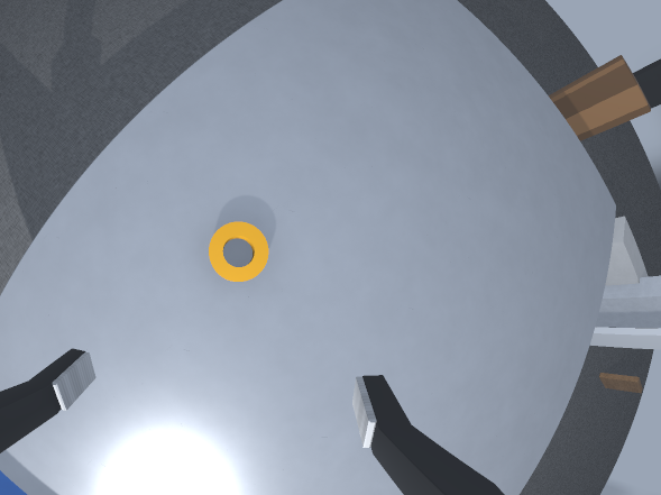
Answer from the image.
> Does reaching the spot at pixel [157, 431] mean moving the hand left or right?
left
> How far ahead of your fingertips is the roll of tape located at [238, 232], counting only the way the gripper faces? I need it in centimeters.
23
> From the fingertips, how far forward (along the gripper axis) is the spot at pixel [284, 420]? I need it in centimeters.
20
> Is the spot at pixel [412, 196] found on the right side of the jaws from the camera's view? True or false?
True.
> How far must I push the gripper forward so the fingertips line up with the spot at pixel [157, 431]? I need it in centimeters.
16
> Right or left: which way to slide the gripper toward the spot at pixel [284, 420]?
right
